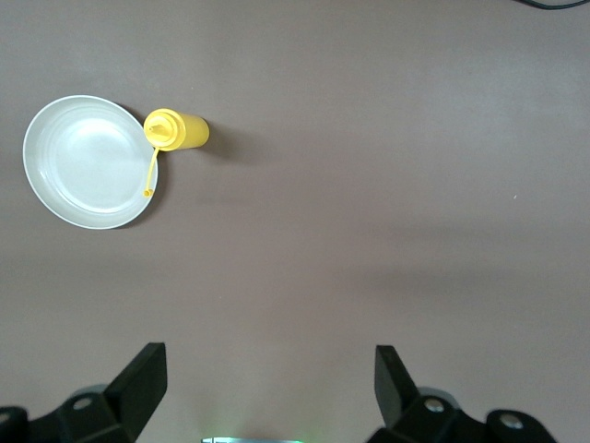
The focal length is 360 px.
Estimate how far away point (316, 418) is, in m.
0.660
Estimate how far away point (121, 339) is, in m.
0.622
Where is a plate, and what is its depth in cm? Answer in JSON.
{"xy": [87, 149], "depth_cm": 54.3}
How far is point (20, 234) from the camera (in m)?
0.578
